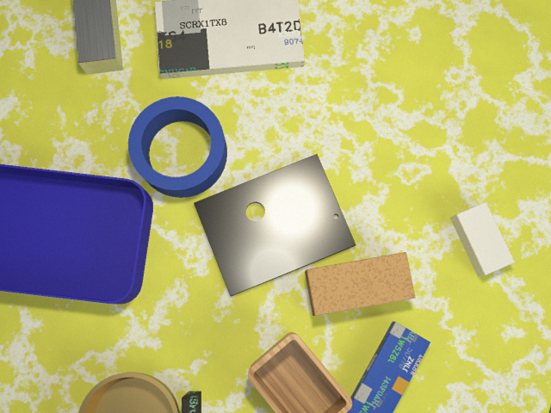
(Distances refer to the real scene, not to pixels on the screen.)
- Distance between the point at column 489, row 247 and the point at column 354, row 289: 15.8 cm
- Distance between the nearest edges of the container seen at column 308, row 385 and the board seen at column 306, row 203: 6.1 cm
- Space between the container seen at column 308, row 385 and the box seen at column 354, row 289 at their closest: 2.7 cm
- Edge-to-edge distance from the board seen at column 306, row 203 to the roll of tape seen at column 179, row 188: 0.9 cm
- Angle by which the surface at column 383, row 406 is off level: 0 degrees
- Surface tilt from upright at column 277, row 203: 90 degrees
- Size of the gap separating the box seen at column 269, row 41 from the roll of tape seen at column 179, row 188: 3.9 cm
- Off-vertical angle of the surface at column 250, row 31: 90 degrees
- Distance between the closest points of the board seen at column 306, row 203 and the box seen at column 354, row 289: 0.5 cm
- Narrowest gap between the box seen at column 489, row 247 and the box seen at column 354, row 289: 7.2 cm
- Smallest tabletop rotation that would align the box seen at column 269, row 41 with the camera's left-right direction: 5 degrees
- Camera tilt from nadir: 9 degrees
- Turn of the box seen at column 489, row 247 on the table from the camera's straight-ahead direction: 25 degrees
